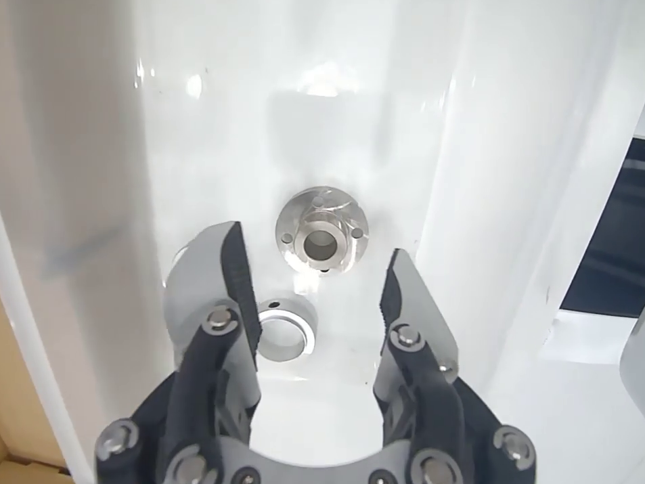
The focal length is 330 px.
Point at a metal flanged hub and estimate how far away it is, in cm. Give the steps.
Position in the image: (321, 237)
Opposite edges: (276, 226), (368, 233)
Size in pixels = sqrt((368 - 276)^2 + (233 - 226)^2) = 92 px
Actual size ≈ 5.5 cm
Distance = focal length * actual size / size in pixels = 330 * 5.5 / 92 = 19.7 cm
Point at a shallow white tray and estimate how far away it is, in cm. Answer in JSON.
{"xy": [501, 99], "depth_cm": 16.7}
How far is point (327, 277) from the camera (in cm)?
21.4
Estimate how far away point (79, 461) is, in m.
0.166
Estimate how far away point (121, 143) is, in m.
0.176
